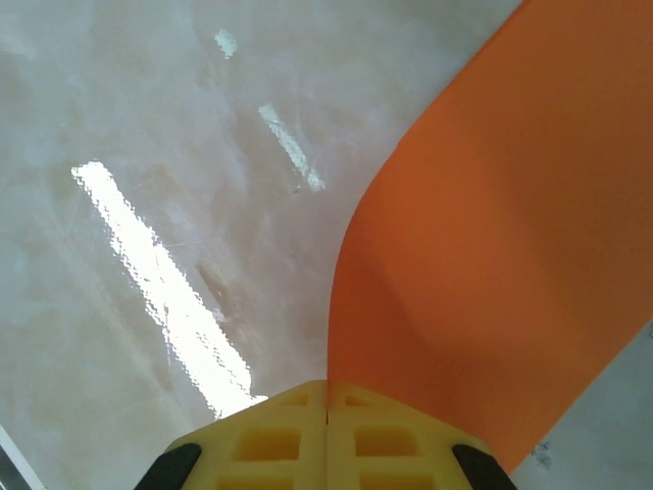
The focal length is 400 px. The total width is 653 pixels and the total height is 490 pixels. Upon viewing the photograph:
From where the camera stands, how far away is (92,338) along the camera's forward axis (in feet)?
0.42

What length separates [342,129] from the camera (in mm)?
123

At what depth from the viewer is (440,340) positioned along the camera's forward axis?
0.407ft

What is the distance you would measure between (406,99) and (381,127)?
1.1 cm

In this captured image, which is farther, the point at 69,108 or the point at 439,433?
the point at 69,108

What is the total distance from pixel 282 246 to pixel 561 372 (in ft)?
0.32

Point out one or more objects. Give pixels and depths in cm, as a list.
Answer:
- table (153, 204): 12.5 cm
- paper (490, 235): 12.0 cm

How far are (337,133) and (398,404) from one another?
0.265 ft

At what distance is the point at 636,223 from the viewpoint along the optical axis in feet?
0.39

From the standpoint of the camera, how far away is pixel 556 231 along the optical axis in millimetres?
120

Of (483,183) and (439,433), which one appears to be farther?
(483,183)

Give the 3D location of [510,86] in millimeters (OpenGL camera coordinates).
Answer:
(54, 48, -117)

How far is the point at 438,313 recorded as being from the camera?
123 millimetres

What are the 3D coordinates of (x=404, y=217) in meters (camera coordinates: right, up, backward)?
(0.023, 0.009, -0.122)

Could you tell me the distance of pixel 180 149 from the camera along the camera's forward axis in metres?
0.12

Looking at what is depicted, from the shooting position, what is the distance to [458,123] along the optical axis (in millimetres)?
118

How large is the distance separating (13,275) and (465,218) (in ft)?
0.47
